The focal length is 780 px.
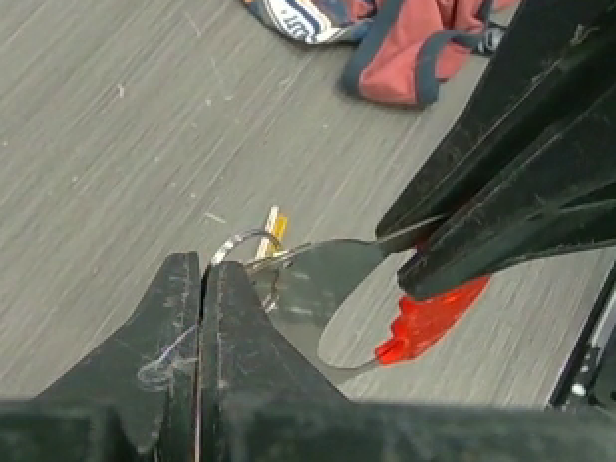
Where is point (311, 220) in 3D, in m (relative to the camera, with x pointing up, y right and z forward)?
(0.009, 0.002, 0.597)

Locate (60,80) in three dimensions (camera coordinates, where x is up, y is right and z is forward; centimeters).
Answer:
(12.3, -20.1, 61.2)

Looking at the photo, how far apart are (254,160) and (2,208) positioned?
19.5 centimetres

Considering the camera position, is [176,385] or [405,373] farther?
[405,373]

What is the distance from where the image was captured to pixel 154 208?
579mm

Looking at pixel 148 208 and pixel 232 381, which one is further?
pixel 148 208

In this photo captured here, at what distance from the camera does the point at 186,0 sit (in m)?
0.668

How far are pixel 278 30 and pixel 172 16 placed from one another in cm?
9.2

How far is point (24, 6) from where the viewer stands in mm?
639

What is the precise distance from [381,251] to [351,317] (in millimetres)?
384

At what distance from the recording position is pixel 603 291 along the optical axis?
613 millimetres

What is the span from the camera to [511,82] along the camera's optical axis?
15.6cm

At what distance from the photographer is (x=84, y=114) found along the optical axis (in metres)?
0.603

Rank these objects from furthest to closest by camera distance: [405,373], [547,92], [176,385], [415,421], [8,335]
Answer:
[405,373] > [8,335] > [547,92] > [176,385] > [415,421]

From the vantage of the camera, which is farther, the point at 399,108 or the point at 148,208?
the point at 399,108

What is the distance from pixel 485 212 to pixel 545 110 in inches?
0.92

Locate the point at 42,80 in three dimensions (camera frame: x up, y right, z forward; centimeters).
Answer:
(12.2, -21.6, 61.0)

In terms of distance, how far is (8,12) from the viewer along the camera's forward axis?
2.077 ft

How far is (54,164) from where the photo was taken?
0.580 meters

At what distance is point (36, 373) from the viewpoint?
1.683 ft

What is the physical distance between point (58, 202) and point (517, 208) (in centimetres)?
46.7

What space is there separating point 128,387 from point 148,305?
31 millimetres

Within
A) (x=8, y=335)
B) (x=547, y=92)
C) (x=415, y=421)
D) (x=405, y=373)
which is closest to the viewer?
(x=415, y=421)
